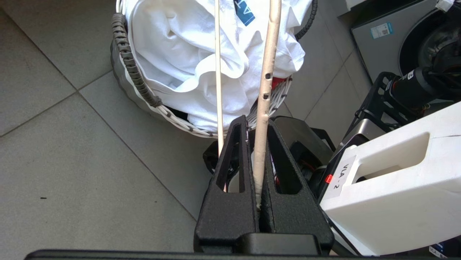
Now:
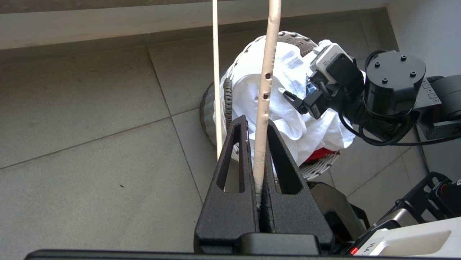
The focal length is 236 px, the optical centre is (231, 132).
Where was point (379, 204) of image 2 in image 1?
[333, 117]
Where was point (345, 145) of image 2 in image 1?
[296, 67]
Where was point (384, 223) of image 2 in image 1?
[351, 140]
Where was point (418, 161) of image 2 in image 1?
[358, 65]
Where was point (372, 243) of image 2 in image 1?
[344, 165]
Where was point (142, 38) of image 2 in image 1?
out of view
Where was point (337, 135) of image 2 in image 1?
[285, 57]
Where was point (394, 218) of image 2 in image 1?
[359, 131]
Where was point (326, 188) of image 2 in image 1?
[285, 120]
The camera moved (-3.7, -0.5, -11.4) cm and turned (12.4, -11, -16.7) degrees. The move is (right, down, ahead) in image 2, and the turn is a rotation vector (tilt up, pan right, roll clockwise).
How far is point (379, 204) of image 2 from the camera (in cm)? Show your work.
Same point in image 1: (333, 117)
Lens distortion: small
Corrected for the turn = (333, 117) rotated by (-12.4, 11, 16.7) degrees = (388, 211)
Parallax in x = 388 - 379 = 9 px, too small to triangulate
Estimated depth ≈ 119.4 cm
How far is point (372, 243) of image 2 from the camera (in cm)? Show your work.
Same point in image 1: (344, 165)
Lens distortion: small
Corrected for the turn = (344, 165) rotated by (-12.4, 11, 16.7) degrees = (391, 273)
Parallax in y = 273 - 243 = 30 px
Pixels from centre = 273 - 132 = 141 px
Depth = (focal length × move down - pixels from centre × move ahead) / parallax = (236 × (-0.5) - 141 × (-11.4)) / 30 = (-118 - (-1607.4)) / 30 = 1489.4 / 30 = 49.6 cm
